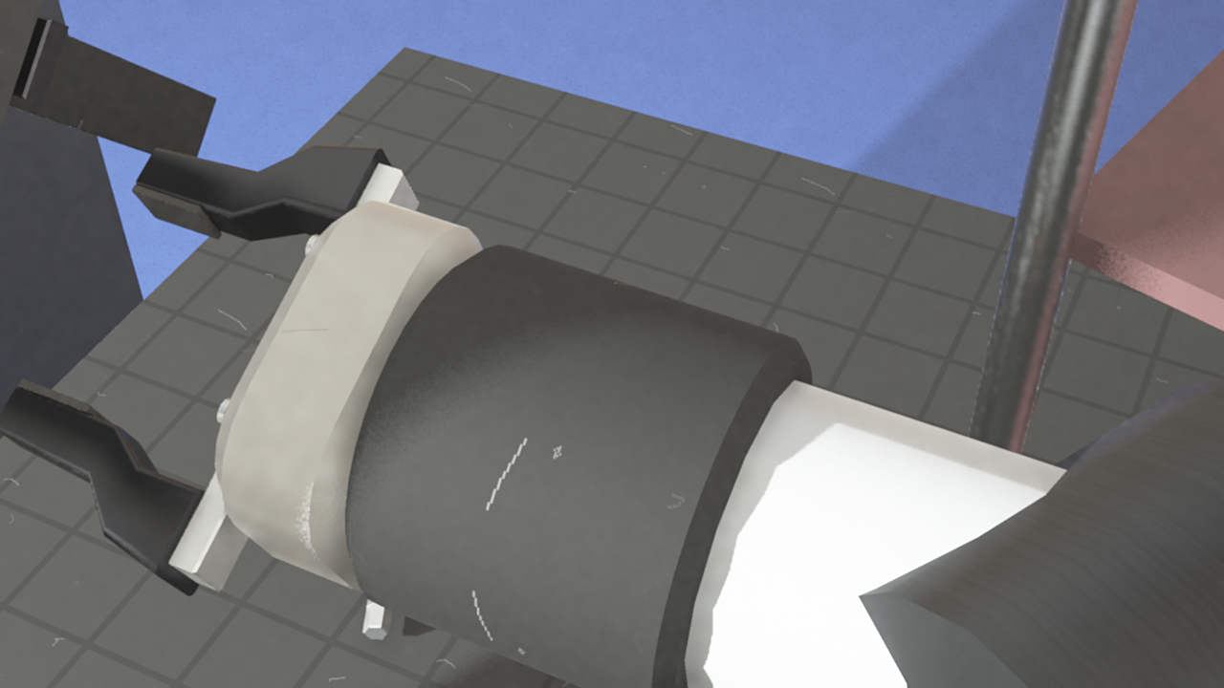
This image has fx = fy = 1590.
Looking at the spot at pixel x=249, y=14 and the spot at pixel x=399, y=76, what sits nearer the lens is the spot at pixel x=399, y=76.
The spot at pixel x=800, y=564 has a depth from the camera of 0.25 m.
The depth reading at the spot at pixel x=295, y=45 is 2.44 m.
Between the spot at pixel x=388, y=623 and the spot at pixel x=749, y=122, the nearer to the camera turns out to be the spot at pixel x=388, y=623.
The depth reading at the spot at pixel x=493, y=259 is 0.28 m.
